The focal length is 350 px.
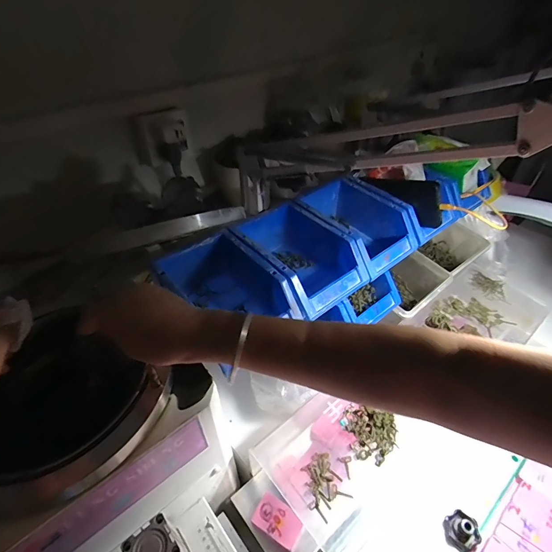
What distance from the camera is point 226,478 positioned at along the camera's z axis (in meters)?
0.516

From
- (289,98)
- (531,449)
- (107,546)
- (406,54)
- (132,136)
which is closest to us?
(531,449)

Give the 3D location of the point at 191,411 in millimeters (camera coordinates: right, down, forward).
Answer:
(-91, 147, 376)

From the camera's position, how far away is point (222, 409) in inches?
24.51

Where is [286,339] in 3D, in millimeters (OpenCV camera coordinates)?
(9, 53, 287)

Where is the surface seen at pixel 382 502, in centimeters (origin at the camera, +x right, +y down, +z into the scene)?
(16.1, 34.3, 52.3)

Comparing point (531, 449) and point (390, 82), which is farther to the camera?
point (390, 82)

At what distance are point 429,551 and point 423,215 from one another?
489 millimetres

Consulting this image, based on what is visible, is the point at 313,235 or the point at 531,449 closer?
the point at 531,449

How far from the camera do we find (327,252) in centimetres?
54.9

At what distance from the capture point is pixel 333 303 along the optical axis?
0.469 meters

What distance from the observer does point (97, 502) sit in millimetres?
334

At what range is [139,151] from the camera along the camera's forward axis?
63.1cm

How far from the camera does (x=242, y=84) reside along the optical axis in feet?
2.452

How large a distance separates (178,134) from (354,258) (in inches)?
14.50

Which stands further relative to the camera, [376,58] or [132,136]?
[376,58]

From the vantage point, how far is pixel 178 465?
1.306 feet

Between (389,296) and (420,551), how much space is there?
1.245 ft

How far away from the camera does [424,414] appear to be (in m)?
0.280

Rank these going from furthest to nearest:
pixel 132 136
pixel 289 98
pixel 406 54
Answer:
1. pixel 406 54
2. pixel 289 98
3. pixel 132 136

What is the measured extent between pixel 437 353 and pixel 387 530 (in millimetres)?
392

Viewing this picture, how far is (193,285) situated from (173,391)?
0.158 m

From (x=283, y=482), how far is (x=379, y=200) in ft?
1.550
